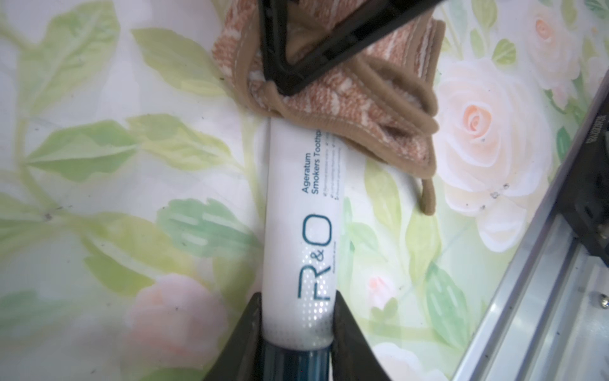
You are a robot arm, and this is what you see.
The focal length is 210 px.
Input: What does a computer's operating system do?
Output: It manages the hardware and lets other programs run.
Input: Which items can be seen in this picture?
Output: toothpaste tube, brown cloth, black gripper parts, metal rail
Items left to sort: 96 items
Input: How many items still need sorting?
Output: There are 96 items left to sort.
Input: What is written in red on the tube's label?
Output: The lettering on the tube is dark, not red.
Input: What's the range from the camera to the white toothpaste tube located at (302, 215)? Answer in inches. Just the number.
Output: 3.5
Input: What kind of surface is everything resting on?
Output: It is a pale surface with a print of flowers and green leaves.
